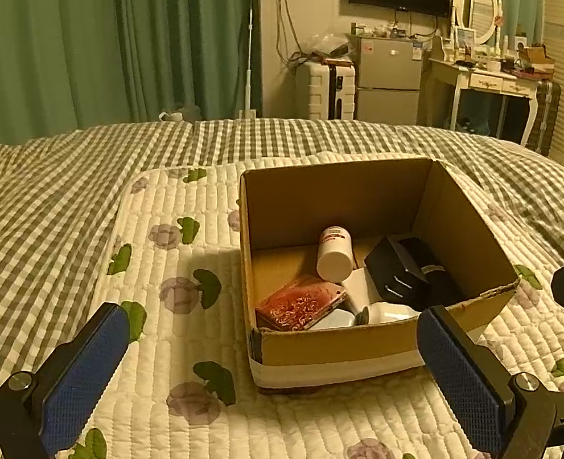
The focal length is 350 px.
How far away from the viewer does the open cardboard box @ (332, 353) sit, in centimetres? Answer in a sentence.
The z-distance from the camera to the open cardboard box @ (332, 353) is 22.8 cm.
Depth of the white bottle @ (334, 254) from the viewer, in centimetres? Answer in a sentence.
The white bottle @ (334, 254) has a depth from the camera of 33.6 cm.
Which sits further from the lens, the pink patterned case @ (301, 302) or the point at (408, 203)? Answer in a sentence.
In this photo, of the point at (408, 203) and the pink patterned case @ (301, 302), the more distant one is the point at (408, 203).
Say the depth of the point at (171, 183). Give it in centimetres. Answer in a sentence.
The point at (171, 183) sits 49.6 cm from the camera.
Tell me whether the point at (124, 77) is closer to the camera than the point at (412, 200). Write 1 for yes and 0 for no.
0
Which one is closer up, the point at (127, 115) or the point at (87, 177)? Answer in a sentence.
Checking the point at (127, 115) against the point at (87, 177), the one with less depth is the point at (87, 177).
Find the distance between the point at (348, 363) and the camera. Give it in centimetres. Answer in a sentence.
The picture puts the point at (348, 363) at a depth of 24.0 cm.
